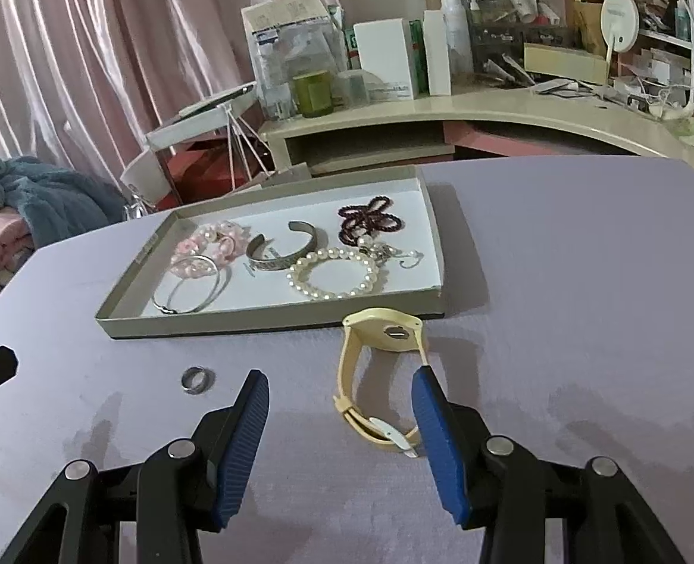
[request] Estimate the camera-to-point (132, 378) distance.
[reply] 253 millimeters
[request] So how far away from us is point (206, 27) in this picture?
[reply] 811 millimeters
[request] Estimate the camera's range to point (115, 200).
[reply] 1123 millimeters
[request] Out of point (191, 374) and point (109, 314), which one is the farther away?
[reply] point (109, 314)
